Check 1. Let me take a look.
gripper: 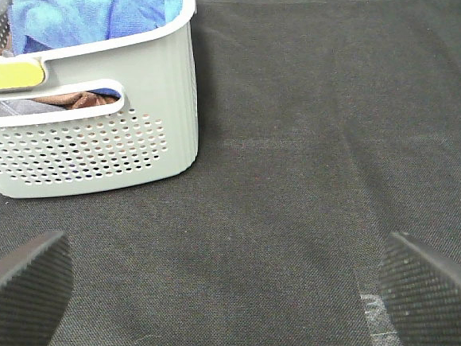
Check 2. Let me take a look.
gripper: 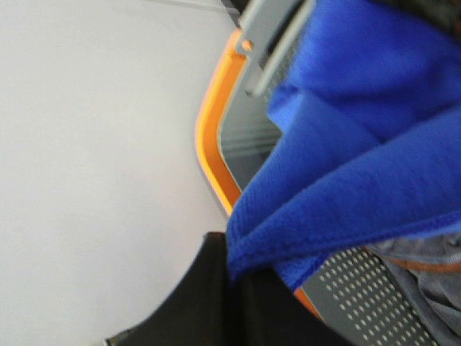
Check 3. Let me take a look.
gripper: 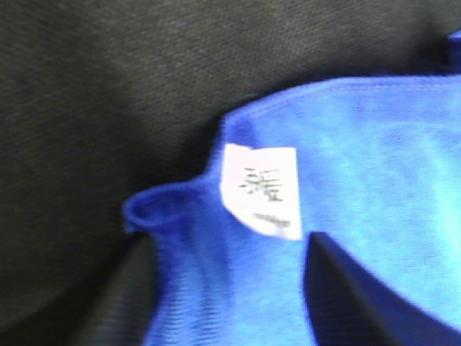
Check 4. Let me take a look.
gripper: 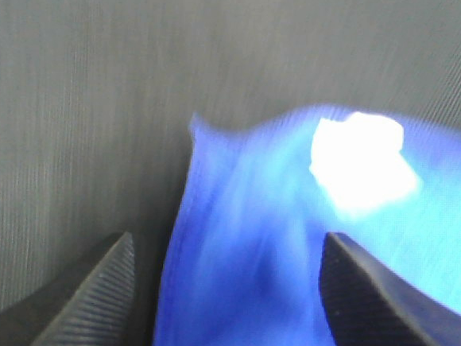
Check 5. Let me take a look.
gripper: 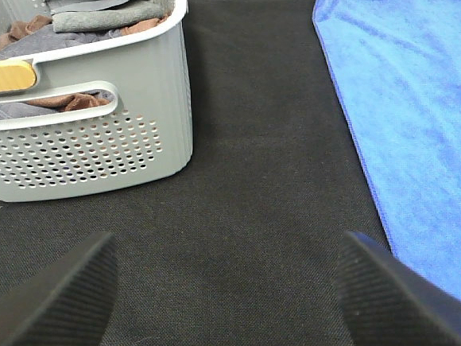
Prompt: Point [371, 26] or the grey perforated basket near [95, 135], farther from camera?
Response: point [371, 26]

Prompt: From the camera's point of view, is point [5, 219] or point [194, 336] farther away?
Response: point [5, 219]

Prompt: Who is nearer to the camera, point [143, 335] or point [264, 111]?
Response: point [143, 335]

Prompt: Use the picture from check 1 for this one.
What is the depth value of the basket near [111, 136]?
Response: 36.7cm

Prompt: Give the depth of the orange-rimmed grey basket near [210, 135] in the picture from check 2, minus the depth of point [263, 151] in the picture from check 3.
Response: 30.5cm

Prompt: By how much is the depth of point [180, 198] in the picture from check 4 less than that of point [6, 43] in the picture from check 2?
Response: 33.0cm

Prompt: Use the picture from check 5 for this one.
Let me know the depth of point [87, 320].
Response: 9.9cm

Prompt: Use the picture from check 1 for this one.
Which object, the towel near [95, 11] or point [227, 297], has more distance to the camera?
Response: the towel near [95, 11]

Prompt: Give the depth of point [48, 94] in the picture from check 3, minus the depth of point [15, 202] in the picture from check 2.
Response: -29.4cm

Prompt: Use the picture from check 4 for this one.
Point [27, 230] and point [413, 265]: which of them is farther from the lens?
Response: point [413, 265]

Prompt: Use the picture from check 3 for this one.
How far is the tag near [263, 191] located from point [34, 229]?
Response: 6.6cm

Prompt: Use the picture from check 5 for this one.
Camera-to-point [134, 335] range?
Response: 34.6cm

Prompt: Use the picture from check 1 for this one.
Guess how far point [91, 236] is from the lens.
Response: 40.6cm

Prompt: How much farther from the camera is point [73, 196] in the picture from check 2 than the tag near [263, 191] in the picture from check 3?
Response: 29.7cm

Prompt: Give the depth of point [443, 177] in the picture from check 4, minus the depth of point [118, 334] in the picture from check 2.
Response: -21.5cm

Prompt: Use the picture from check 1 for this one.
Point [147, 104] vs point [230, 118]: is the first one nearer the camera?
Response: yes

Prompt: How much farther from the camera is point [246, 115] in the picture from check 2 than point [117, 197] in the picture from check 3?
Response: 33.6cm

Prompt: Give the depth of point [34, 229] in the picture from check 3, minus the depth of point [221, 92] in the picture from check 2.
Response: -29.7cm

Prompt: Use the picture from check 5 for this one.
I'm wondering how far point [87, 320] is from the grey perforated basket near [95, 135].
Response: 28.6cm

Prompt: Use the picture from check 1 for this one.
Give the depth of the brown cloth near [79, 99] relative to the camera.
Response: 34.8cm

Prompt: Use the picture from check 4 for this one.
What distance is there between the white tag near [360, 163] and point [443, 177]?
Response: 3.6cm

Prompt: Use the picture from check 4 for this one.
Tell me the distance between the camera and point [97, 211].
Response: 13.7cm

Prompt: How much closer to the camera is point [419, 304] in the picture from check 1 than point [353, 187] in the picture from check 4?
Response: 5.2cm

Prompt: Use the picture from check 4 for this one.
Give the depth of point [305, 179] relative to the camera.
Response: 15.3cm

